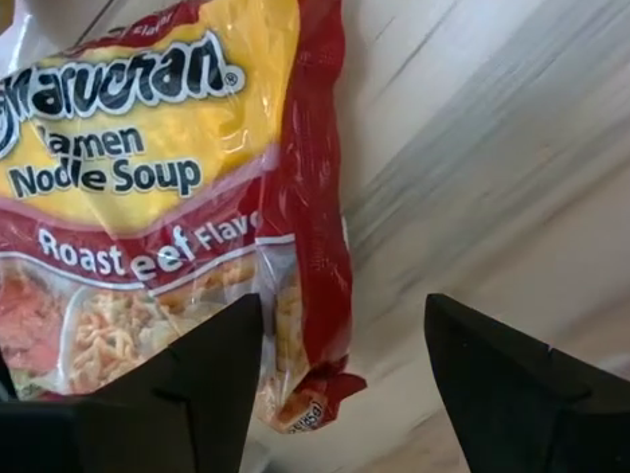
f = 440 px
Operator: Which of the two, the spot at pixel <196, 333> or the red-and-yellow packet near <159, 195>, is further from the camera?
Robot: The red-and-yellow packet near <159, 195>
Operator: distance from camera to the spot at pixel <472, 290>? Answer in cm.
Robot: About 12.4 centimeters
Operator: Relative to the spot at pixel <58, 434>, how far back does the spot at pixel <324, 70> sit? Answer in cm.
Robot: About 6.8 centimeters
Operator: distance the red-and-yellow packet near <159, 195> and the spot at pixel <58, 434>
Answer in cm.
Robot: About 7.9 centimeters
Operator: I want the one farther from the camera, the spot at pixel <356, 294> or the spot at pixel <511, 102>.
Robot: The spot at pixel <356, 294>
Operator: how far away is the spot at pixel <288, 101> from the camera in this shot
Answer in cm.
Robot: About 9.5 centimeters
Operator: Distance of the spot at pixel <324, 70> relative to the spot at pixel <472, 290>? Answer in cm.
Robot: About 7.2 centimeters
